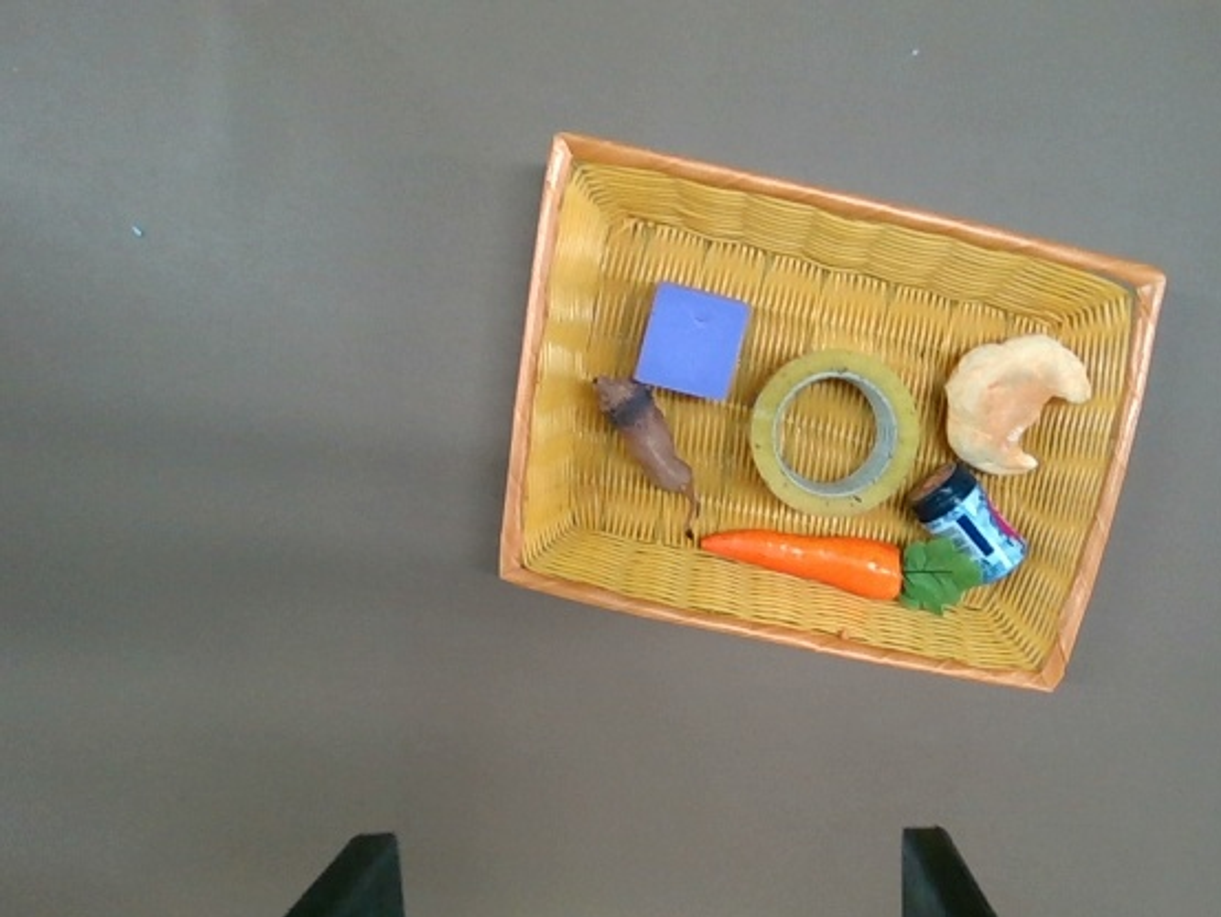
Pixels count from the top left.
Which has less clearance from the photo's bottom edge, the purple cube at (693,342) or the tape?
The tape

Compared with the tape, is the yellow wicker tray at (904,287) the object that calls for a narrower grip from the robot hand?
No

Which item needs only a narrow doorway for the arm to carry it through, the tape or the yellow wicker tray at (904,287)?
The tape

For someone facing the lens head-on, which arm, right or left, could reach the yellow wicker tray at (904,287) without crossing their body?
Left

Turning the camera which way, right or left, would fail to move the tape toward the centre of the frame?
Left

